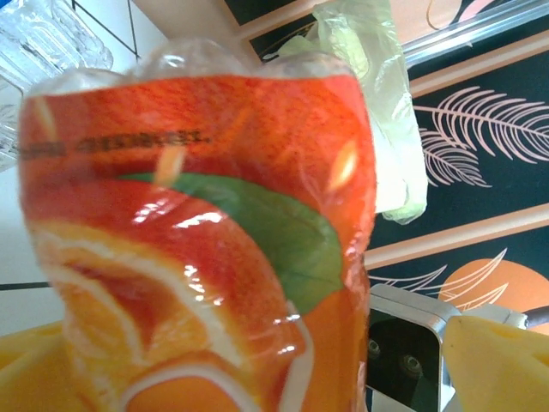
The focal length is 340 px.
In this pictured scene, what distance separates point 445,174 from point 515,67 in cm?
27.3

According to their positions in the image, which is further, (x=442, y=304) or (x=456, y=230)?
(x=456, y=230)

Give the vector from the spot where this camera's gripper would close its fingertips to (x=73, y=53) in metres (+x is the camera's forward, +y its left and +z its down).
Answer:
(0.177, 0.162, -0.159)

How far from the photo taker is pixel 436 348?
0.426 feet

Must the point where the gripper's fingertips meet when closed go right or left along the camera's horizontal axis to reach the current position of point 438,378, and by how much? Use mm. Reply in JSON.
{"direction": "right", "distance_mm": 64}

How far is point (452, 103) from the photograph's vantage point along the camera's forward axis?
75.6 centimetres

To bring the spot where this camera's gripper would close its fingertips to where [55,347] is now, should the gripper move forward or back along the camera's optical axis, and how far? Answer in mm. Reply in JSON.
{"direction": "back", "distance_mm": 21}

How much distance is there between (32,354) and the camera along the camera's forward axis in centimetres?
6.8

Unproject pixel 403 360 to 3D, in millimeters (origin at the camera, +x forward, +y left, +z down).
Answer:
(142, -55, 64)

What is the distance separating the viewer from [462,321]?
0.281 feet

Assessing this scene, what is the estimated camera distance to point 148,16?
52.3 centimetres

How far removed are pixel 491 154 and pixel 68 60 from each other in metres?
0.77

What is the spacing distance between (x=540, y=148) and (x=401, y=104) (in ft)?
1.83

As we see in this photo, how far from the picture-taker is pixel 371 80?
0.34 m

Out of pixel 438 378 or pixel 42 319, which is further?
pixel 42 319

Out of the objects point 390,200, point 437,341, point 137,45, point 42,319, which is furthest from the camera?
point 137,45

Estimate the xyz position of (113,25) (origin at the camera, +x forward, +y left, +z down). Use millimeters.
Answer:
(419, 199, -228)

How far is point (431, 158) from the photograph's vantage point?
2.475ft

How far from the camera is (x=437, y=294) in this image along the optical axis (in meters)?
0.71

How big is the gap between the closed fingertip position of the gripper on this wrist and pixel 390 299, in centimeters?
7.7

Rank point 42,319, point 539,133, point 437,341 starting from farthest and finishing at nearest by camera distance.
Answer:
point 539,133
point 42,319
point 437,341

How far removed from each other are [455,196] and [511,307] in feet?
0.80

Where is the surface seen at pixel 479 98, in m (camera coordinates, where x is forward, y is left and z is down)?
(0.740, -0.454, -0.241)

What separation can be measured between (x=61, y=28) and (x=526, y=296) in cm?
83.8

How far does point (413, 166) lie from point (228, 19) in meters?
0.42

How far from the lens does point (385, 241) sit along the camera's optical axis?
75.7 cm
